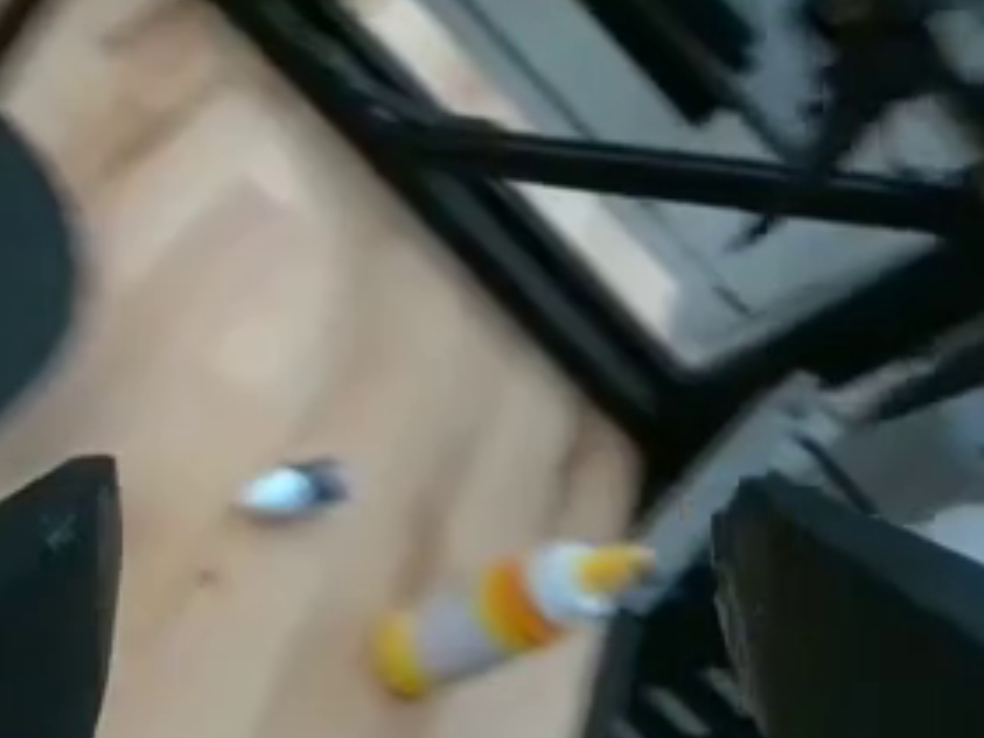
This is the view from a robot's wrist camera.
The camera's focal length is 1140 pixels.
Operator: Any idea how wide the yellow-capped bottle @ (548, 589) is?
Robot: Approximately 3 centimeters.
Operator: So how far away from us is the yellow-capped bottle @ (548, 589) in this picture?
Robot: 39 centimeters or so.
